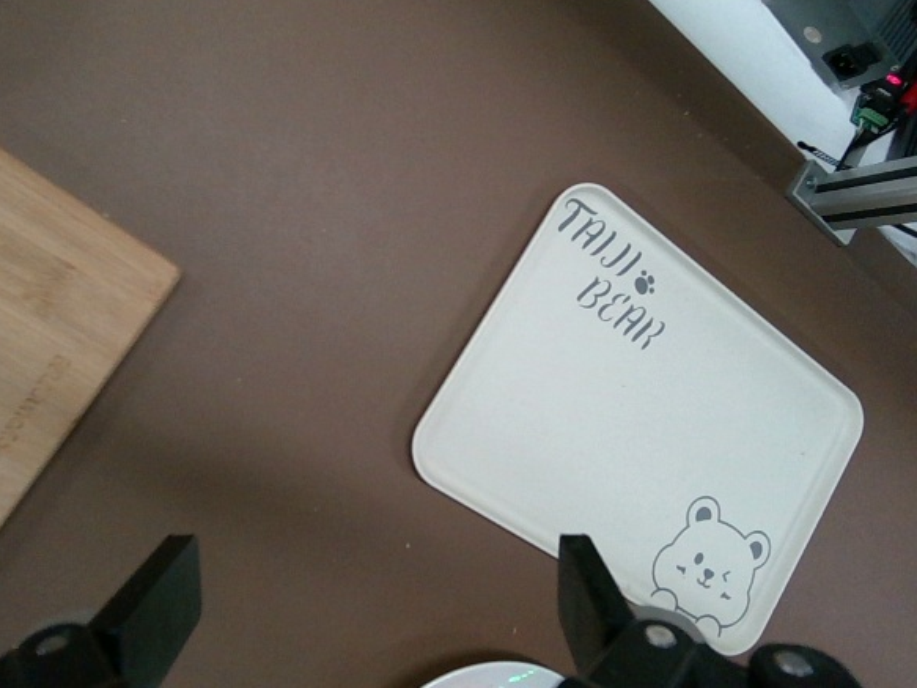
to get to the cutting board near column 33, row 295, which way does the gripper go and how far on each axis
223 millimetres left, 57 millimetres up, 207 millimetres forward
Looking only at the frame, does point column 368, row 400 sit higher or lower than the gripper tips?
Higher
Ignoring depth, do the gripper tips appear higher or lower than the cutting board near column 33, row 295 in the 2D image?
Lower
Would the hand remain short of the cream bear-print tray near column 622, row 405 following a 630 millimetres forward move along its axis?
No
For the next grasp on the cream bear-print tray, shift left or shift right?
Right
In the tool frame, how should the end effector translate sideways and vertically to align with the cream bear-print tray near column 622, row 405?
177 millimetres right, 40 millimetres down
